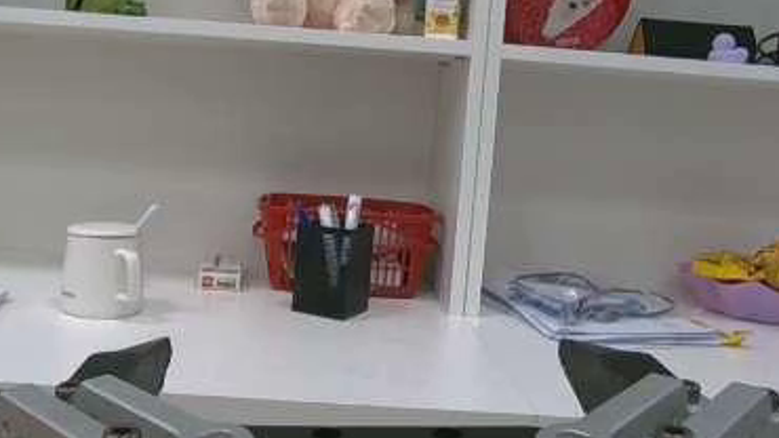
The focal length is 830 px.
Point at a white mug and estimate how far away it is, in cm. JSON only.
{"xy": [100, 276], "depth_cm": 90.5}
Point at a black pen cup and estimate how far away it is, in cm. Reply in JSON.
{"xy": [333, 260], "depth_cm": 98.4}
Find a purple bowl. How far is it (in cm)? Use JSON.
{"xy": [750, 302], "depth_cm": 110.7}
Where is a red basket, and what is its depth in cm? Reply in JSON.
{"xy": [405, 224], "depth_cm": 109.8}
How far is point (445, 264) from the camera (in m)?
1.093
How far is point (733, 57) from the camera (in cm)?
107.5
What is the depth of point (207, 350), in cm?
82.5
